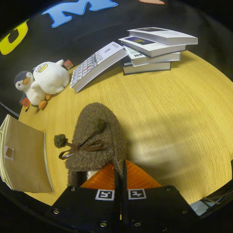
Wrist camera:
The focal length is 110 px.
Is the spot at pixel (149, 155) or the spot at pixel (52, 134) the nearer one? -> the spot at pixel (149, 155)
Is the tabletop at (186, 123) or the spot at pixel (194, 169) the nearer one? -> the spot at pixel (194, 169)
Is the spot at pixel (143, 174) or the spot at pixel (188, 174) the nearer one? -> the spot at pixel (143, 174)
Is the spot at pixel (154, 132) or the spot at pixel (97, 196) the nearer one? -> the spot at pixel (97, 196)
